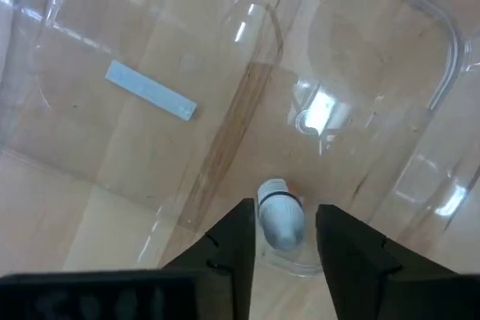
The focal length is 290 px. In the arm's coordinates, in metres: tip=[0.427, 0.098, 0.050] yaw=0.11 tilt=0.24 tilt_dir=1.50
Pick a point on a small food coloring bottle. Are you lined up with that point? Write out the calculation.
Small food coloring bottle: at (279, 213)
Where the gripper would land: (289, 213)
Offset right in the image ≈ -0.004 m
Offset up in the image ≈ 0.001 m
Image right, in the arm's axes = (cos(yaw), sin(yaw)) = (cos(0.11), sin(0.11)) = (0.994, 0.110)
Image up, in the arm's axes = (-sin(yaw), cos(yaw)) = (-0.110, 0.994)
Move = offset right * image right + offset up * image up = -0.004 * (0.994, 0.110) + 0.001 * (-0.110, 0.994) = (-0.004, 0.001) m
Target = tip + move = (0.427, 0.098) + (-0.004, 0.001) = (0.423, 0.099) m
Distance to move = sqrt((-0.004)^2 + 0.001^2) = 0.004 m
Lined up (within 0.02 m)? 0.004 < 0.02, so yes
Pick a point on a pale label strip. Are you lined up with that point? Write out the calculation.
Pale label strip: at (150, 91)
Where the gripper would land: (289, 213)
Offset right in the image ≈ -0.059 m
Offset up in the image ≈ 0.049 m
Image right, in the arm's axes = (cos(yaw), sin(yaw)) = (cos(0.11), sin(0.11)) = (0.994, 0.110)
Image up, in the arm's axes = (-sin(yaw), cos(yaw)) = (-0.110, 0.994)
Move = offset right * image right + offset up * image up = -0.059 * (0.994, 0.110) + 0.049 * (-0.110, 0.994) = (-0.064, 0.042) m
Target = tip + move = (0.427, 0.098) + (-0.064, 0.042) = (0.363, 0.140) m
Distance to move = sqrt((-0.064)^2 + 0.042^2) = 0.077 m
Lined up (within 0.02 m)? 0.077 >= 0.02, so no
